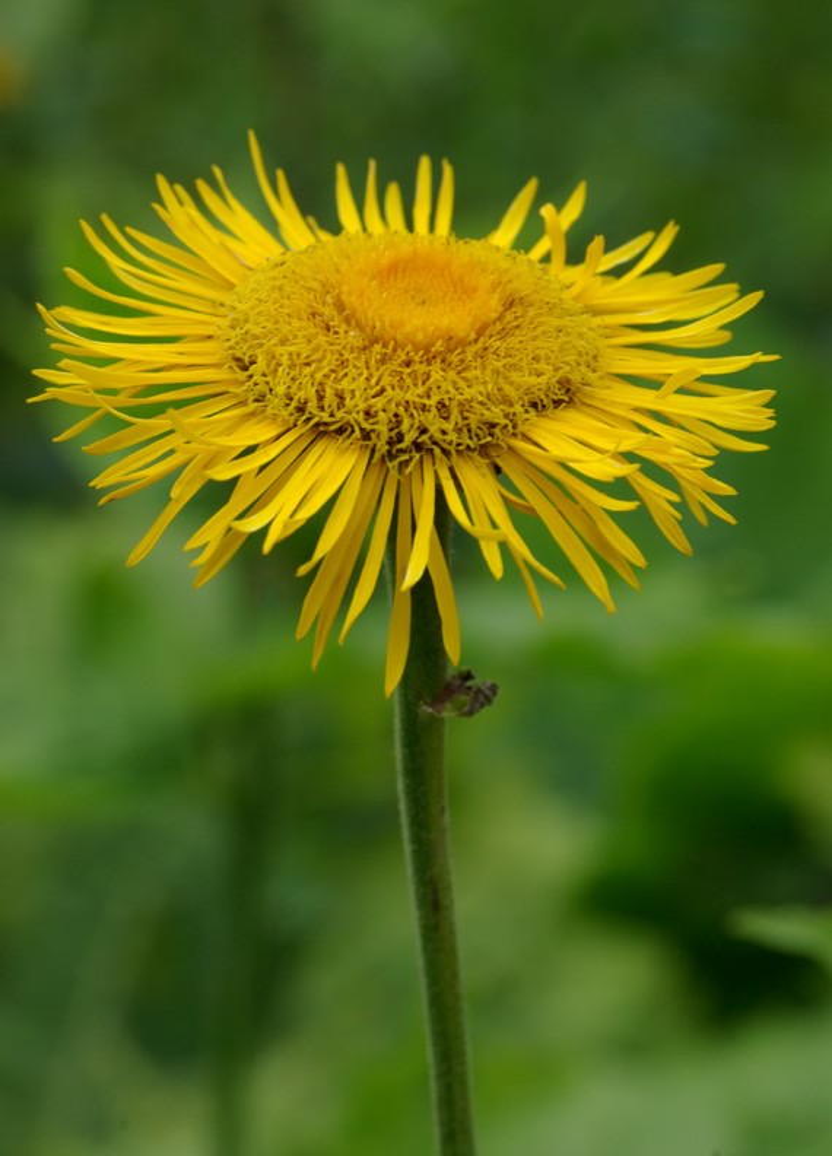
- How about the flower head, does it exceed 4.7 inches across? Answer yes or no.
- No
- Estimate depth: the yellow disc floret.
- Its depth is about 7.6 inches.
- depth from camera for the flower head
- 7.4 inches or so.
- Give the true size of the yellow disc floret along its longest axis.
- Approximately 1.4 inches.
